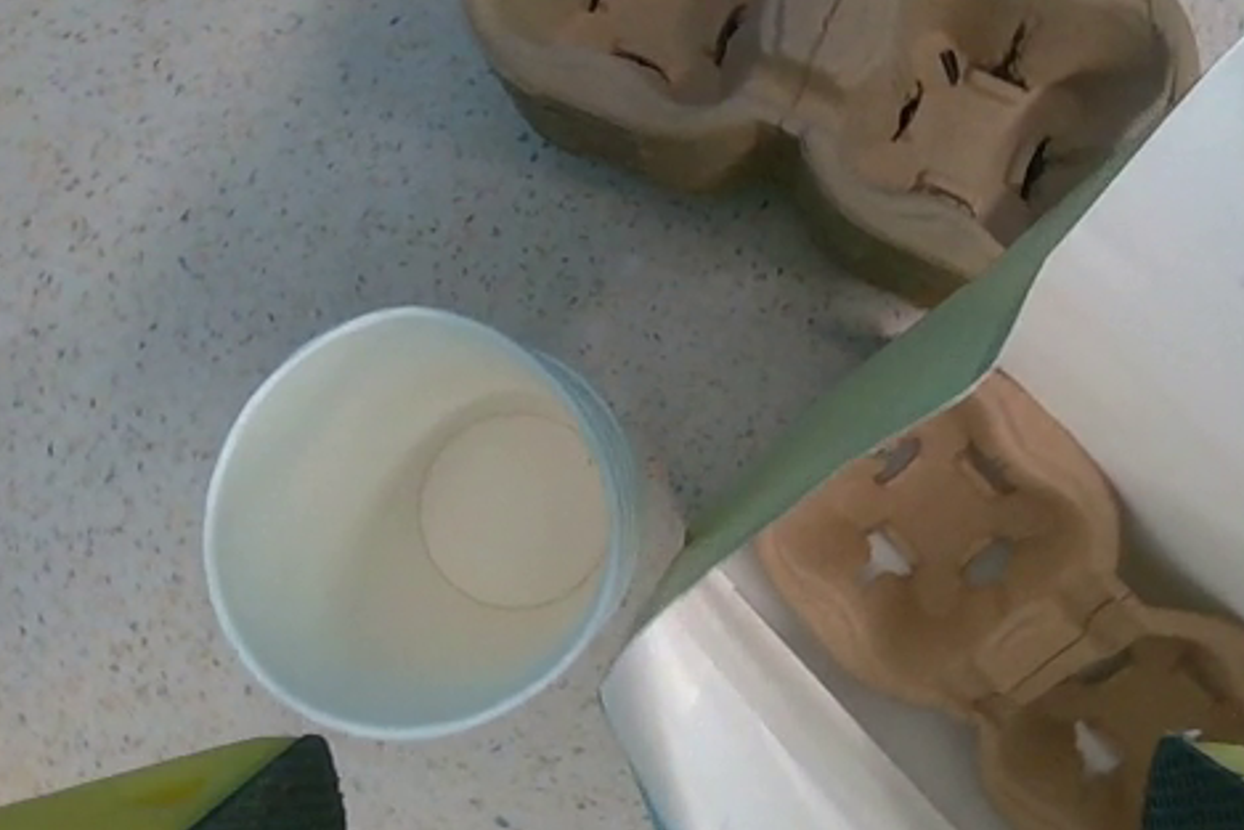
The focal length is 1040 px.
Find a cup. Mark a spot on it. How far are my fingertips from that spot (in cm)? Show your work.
Where the fingertips would meet: at (740, 794), depth: about 9.3 cm
Cup: at (423, 529), depth: about 31.3 cm
Ahead = object depth - fingertip depth = 31.3 - 9.3 = 22.0 cm
Right of the fingertips: about -9.3 cm
Down from the fingertips: about 0.0 cm
Total distance = sqrt(ahead^2 + right^2 + down^2) = sqrt(22.0^2 + (-9.3)^2 + 0.0^2) = 23.9 cm
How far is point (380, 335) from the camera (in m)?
0.218
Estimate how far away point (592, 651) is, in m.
0.381
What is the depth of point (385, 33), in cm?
40.0
